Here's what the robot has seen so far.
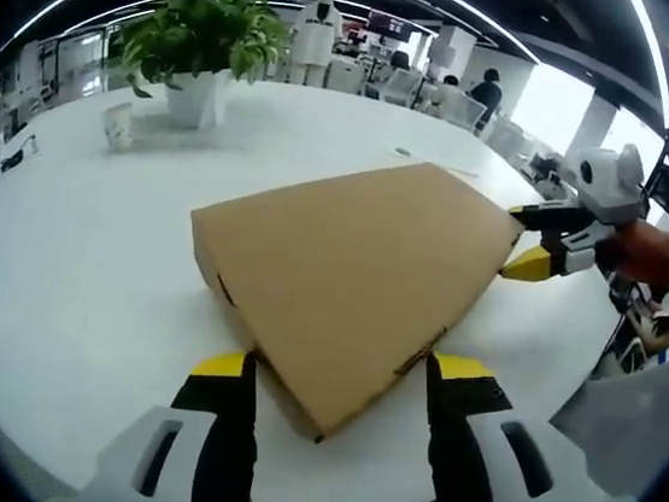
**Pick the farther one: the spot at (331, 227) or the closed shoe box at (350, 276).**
the spot at (331, 227)

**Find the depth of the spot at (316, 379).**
9cm

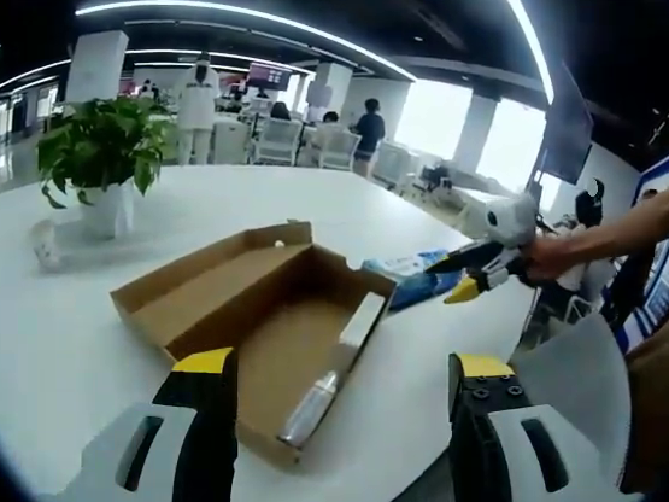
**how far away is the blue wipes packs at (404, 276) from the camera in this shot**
45cm

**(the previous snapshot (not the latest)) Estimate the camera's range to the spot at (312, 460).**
14cm

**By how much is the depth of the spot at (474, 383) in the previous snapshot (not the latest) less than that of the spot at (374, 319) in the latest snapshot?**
26cm

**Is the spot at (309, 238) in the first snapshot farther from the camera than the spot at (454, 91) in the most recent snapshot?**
no

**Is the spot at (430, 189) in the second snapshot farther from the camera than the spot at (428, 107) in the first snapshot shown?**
yes

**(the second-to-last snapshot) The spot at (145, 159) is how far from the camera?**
33cm

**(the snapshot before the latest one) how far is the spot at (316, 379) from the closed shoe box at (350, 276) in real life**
6cm

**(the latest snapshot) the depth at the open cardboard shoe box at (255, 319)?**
34cm

